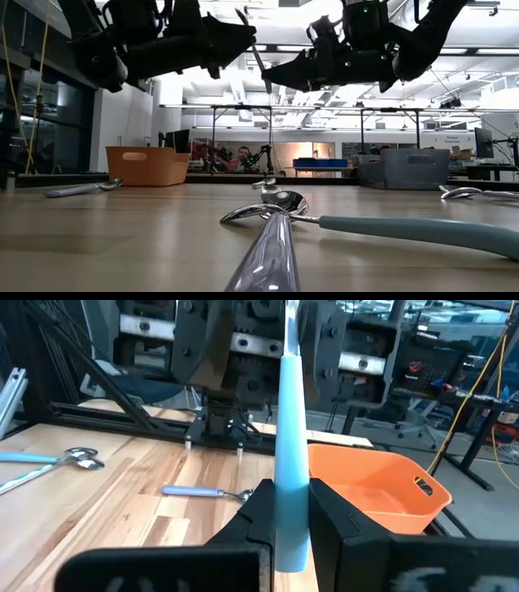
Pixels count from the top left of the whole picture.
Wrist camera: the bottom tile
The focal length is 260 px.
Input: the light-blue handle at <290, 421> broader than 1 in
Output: no
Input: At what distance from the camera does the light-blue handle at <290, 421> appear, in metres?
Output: 0.101
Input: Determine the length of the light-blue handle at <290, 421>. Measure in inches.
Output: 3.3
